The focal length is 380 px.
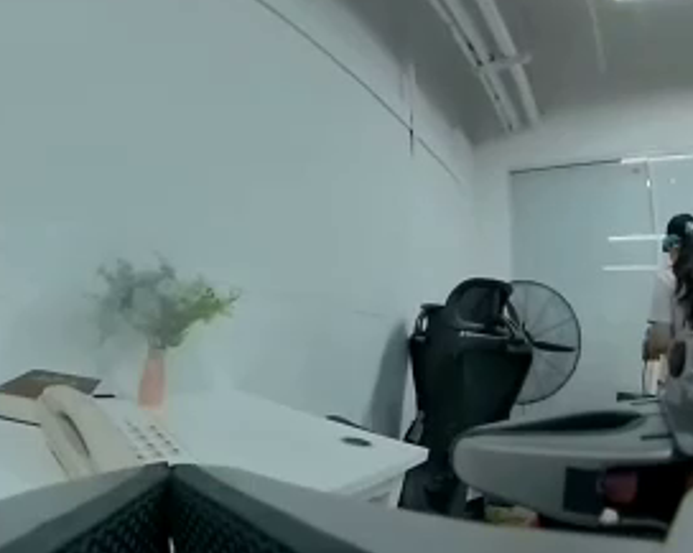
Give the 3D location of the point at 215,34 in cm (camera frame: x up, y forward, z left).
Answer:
(80.8, 110.9, 36.5)

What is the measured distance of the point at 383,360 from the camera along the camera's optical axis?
198.8cm

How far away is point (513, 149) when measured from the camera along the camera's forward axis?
3.34 meters

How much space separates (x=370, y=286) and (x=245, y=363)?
82.8 centimetres

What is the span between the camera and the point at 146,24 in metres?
0.89

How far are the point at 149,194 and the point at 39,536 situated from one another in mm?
983

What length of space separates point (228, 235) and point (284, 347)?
454 mm

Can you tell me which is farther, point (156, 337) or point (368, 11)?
point (368, 11)

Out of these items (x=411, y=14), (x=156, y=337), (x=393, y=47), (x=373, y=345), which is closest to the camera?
(x=156, y=337)

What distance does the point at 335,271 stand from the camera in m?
1.61

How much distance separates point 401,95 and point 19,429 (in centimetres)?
245.8

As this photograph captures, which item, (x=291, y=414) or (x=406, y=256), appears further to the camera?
(x=406, y=256)

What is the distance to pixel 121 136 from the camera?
818mm

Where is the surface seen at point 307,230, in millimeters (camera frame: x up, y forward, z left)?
(169, 1457, 140)

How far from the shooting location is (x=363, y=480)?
23.59 inches

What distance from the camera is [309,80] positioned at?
5.045 feet

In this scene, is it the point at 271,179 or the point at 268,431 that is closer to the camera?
the point at 268,431

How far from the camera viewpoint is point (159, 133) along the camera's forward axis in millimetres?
918

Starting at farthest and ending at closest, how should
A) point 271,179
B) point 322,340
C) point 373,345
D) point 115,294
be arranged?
point 373,345 > point 322,340 > point 271,179 > point 115,294

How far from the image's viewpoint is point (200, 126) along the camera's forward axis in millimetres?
1042

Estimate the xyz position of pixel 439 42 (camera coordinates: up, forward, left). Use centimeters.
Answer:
(178.2, 298.2, -84.3)

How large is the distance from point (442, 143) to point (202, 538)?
302.2cm

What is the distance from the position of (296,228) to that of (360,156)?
2.042ft
